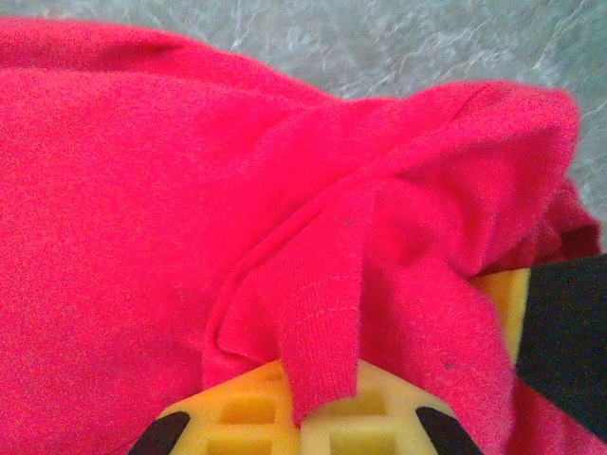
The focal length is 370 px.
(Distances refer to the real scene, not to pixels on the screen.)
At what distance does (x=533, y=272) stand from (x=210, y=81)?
0.137 m

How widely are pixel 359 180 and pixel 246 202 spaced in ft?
0.139

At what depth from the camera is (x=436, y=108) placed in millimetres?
129

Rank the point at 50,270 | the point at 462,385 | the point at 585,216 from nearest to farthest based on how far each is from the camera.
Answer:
1. the point at 462,385
2. the point at 50,270
3. the point at 585,216

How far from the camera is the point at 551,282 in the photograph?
11.3 cm

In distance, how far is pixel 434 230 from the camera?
12.4 cm

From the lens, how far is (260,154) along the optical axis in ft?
0.453

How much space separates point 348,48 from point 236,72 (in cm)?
5.7

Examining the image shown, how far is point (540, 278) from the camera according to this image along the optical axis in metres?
0.115

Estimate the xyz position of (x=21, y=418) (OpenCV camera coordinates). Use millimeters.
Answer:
(-93, 64, 124)

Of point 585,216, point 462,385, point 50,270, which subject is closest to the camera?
point 462,385

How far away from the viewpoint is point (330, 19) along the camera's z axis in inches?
6.75

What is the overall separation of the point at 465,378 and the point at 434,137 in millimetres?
71

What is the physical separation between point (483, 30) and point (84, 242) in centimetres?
21.1

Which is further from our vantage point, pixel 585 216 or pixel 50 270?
pixel 585 216

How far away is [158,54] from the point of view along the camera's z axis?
0.148 meters

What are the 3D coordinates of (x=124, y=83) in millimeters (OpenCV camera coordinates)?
(-62, -52, 133)

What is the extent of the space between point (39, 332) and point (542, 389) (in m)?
0.167

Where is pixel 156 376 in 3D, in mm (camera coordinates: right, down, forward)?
(-53, 55, 137)

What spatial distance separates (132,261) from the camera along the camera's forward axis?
0.443ft

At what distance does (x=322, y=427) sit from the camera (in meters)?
0.061

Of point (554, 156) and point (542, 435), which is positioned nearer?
point (554, 156)
